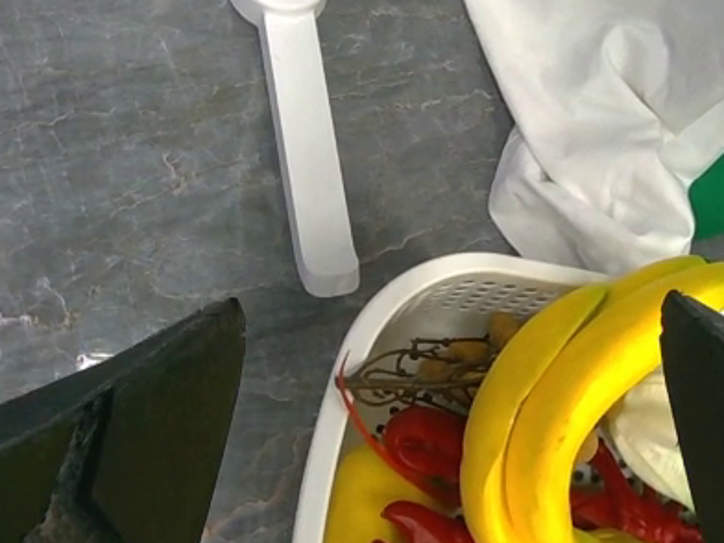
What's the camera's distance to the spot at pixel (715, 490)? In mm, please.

~114 mm

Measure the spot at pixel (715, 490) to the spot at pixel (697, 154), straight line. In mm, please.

~372 mm

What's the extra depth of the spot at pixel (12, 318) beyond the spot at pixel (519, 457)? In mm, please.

~77 mm

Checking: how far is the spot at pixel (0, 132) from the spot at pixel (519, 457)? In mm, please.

~304 mm

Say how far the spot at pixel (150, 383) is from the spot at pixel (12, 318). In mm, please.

~304 mm

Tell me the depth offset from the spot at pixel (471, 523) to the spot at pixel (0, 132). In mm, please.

~70 mm

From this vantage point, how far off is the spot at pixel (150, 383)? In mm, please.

~112 mm

